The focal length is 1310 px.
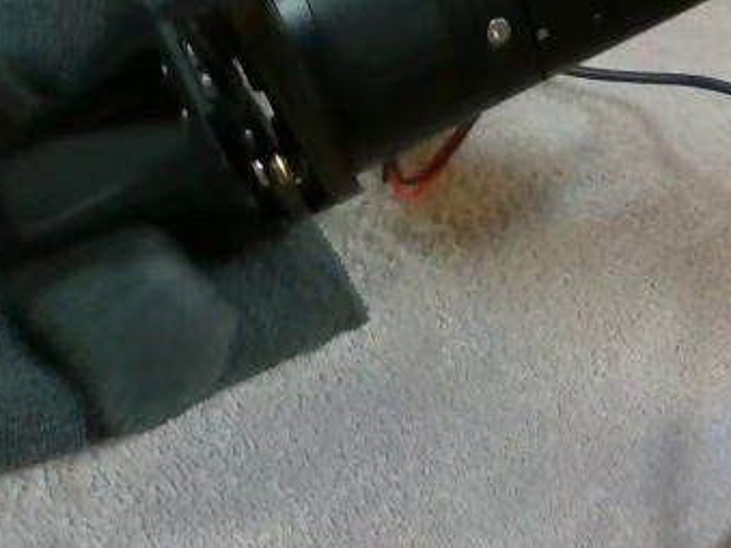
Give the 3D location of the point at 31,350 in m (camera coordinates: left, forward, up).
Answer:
(0.084, 0.328, -0.019)

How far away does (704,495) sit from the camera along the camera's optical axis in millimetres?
465

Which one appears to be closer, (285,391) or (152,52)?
(152,52)

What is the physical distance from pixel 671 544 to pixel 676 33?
0.813 ft

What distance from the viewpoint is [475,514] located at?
40.0 centimetres

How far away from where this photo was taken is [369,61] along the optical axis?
28.4 centimetres

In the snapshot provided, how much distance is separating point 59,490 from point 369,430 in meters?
0.102

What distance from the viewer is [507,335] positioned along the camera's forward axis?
44.2cm

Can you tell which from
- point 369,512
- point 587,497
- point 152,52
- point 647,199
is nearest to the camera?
point 152,52

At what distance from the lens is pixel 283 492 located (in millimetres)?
363

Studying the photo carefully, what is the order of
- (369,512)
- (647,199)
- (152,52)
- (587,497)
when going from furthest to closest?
(647,199), (587,497), (369,512), (152,52)

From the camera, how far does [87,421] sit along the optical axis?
1.087ft

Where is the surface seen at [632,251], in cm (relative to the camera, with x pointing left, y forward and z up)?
(-10.2, 50.2, 0.9)

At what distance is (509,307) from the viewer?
1.471 feet

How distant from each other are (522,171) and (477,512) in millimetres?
141

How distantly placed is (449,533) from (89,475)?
115 mm

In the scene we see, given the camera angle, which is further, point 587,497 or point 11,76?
point 587,497

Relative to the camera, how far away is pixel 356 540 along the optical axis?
0.370m

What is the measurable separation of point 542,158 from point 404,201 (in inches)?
3.06

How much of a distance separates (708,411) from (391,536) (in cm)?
16.3

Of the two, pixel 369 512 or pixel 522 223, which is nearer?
pixel 369 512

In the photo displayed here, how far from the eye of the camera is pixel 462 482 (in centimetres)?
40.3

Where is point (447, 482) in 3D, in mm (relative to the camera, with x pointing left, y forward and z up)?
(-25, 399, -63)
